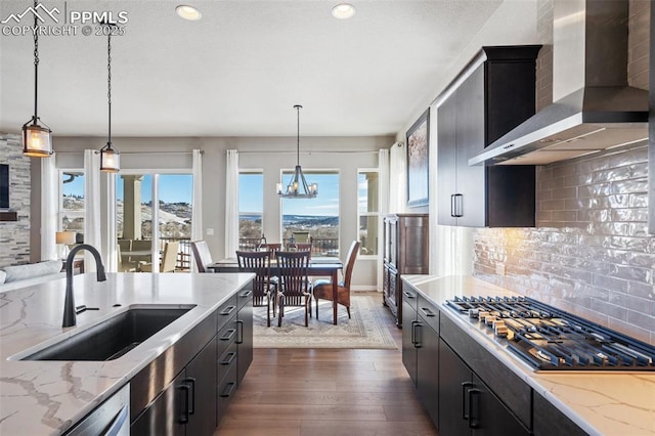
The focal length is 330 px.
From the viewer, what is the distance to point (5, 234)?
610cm

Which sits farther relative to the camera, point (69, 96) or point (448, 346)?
point (69, 96)

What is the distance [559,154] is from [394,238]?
119 inches

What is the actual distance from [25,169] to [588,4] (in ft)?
27.7

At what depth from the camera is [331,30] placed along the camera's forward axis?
279 cm

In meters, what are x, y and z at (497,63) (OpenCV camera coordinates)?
(1.04, -0.94, 2.04)

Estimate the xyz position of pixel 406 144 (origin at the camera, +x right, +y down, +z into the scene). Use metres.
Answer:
(1.27, -1.18, 5.38)

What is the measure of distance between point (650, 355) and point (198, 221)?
6.37 m

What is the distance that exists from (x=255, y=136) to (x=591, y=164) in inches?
224

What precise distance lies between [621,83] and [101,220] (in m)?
7.60

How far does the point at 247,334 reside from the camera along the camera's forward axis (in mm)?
2738

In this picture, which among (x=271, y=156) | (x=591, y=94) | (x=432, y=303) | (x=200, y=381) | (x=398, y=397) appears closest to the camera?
(x=591, y=94)

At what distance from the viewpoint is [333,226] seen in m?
6.58

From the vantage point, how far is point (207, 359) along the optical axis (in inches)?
71.9

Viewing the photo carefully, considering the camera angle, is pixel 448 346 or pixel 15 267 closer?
pixel 448 346

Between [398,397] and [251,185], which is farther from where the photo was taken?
[251,185]

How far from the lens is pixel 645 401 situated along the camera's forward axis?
917 mm

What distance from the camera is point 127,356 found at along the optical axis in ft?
3.89

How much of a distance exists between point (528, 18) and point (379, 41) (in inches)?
46.3

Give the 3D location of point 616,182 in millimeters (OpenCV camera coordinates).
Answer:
(1261, -154, 1460)

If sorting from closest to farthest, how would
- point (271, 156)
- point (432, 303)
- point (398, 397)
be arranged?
1. point (432, 303)
2. point (398, 397)
3. point (271, 156)

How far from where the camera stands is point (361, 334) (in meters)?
4.05

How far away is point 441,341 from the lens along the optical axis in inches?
76.1
